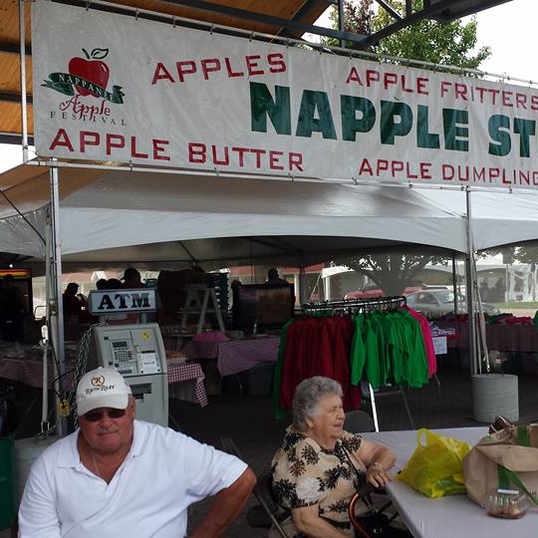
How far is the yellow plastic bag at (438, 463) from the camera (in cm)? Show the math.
Opposite edges: (401, 468), (465, 491)
True span: about 26.3 cm
Span in pixels = sqrt((465 - 401)^2 + (491 - 468)^2) = 68 px
Focal length: about 770 px
Depth = focal length * true span / span in pixels = 770 * 26.3 / 68 = 297.8 cm
